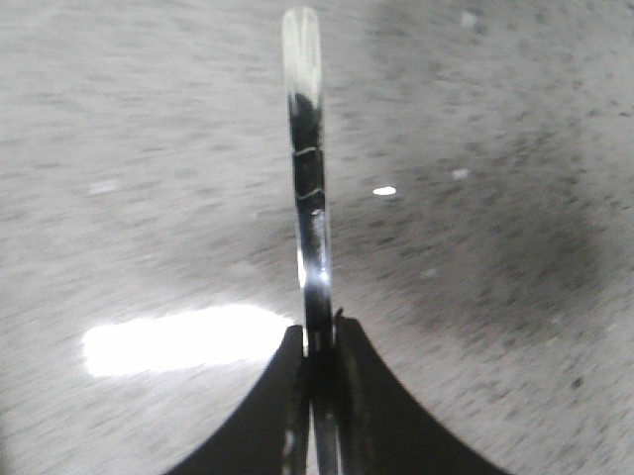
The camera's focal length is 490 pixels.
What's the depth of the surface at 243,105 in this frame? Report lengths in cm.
17 cm

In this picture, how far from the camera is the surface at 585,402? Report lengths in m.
0.17 m

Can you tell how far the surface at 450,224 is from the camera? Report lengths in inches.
7 in

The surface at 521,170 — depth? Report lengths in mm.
168 mm

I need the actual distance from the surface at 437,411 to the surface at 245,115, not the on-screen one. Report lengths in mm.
126 mm

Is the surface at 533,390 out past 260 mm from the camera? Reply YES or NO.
NO

